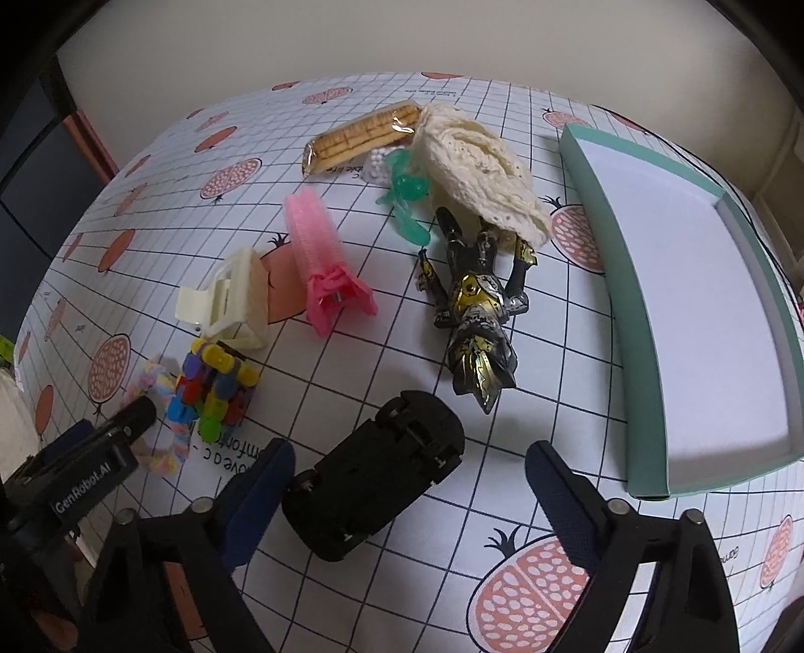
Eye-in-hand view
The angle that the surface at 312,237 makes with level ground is 2°.
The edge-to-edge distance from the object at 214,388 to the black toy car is 0.042m.
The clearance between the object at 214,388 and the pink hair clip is 0.033m.
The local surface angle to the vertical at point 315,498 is 88°.
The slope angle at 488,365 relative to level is 26°.
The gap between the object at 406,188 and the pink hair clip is 0.028m.
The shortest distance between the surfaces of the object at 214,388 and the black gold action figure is 0.084m.
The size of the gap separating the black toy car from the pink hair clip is 0.046m.
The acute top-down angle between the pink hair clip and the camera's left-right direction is 69°.
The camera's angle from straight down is 29°.
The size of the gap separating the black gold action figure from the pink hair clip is 0.027m.
